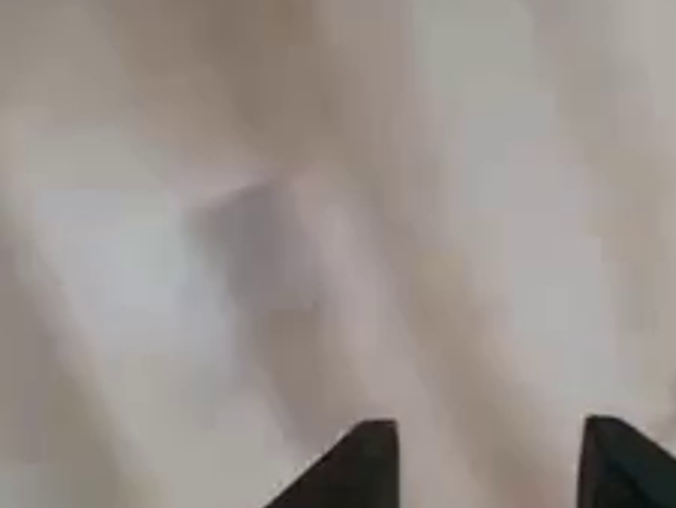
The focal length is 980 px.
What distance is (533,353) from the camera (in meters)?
0.310

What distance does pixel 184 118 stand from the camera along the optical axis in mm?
292

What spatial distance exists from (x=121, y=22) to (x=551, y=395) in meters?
0.174

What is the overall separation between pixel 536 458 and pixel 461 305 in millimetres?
55

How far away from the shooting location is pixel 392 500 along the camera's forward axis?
0.283ft

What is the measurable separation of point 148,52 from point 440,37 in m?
0.090

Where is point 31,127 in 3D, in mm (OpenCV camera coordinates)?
(-85, -35, 282)

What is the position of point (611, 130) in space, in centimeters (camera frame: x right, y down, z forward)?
(9.2, -4.1, 32.4)

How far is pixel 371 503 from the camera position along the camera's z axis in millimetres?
80

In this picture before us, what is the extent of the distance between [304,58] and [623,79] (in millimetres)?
109

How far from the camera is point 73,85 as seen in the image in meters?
0.286

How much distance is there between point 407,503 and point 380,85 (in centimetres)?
13.0

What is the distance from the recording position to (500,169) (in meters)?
0.313

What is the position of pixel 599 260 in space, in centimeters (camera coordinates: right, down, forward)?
(8.7, 0.2, 31.9)

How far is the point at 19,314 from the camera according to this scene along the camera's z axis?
0.908ft

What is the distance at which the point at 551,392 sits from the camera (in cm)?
31.1

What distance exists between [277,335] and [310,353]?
0.037 feet

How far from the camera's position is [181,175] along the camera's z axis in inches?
11.44
